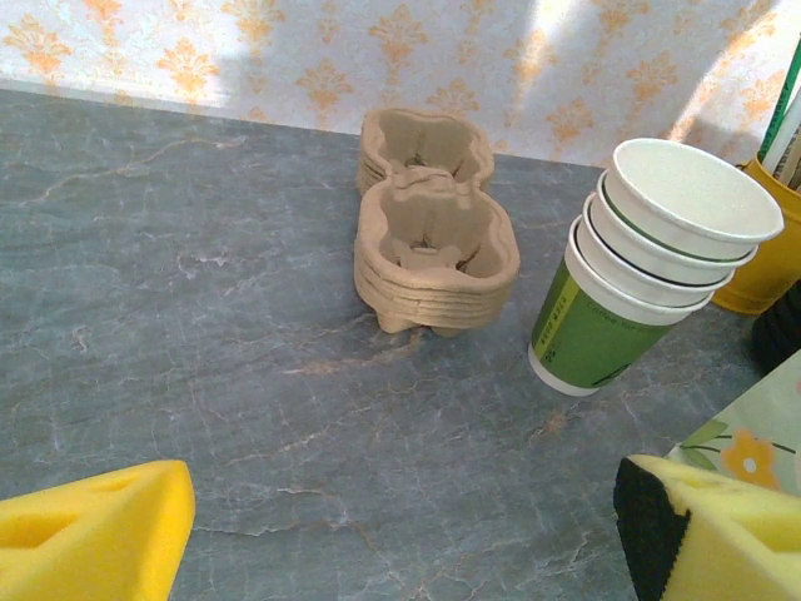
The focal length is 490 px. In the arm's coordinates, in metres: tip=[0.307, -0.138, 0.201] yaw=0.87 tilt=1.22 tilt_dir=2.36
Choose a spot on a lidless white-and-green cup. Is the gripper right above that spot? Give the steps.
Lidless white-and-green cup: pixel (593, 328)
Spot straight below the gripper: below the image
Offset right in the image: about 0.141 m
Offset up in the image: about 0.153 m
Image right, in the arm's axes = (cos(yaw), sin(yaw)) = (cos(0.87), sin(0.87)) = (0.645, 0.764)
Image up, in the arm's axes = (-sin(yaw), cos(yaw)) = (-0.764, 0.645)
Move = offset right * image right + offset up * image up = 0.141 * (0.645, 0.764) + 0.153 * (-0.764, 0.645) = (-0.026, 0.206) m
Target = tip + move = (0.307, -0.138) + (-0.026, 0.206) = (0.281, 0.068) m
Length of the move = sqrt((-0.026)^2 + 0.206^2) = 0.208 m
Lined up (within 0.02 m)? 0.208 >= 0.02, so no
